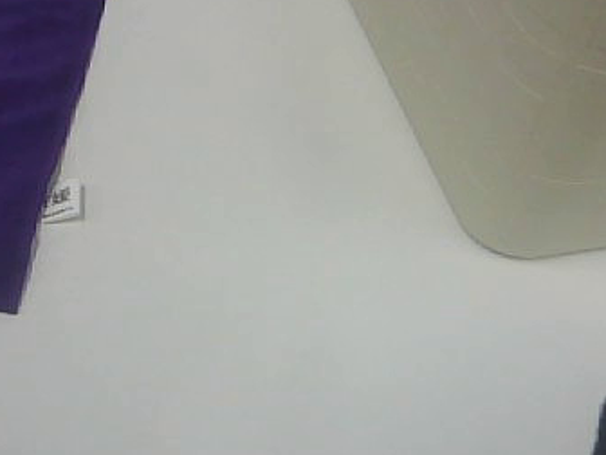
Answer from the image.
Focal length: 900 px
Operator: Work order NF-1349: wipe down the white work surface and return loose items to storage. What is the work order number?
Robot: The work order number is NF-1349.
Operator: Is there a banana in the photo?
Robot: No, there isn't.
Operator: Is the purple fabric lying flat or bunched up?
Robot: The part of it in view is lying mostly flat.
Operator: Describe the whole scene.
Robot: A white surface fills most of the view. A piece of purple fabric with a small white label lies along the left side, and a flat beige or greyish item with a rounded corner is at the upper right. A bit of something dark shows at the lower right edge.
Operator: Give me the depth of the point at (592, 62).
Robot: Approx. 35.5 centimeters
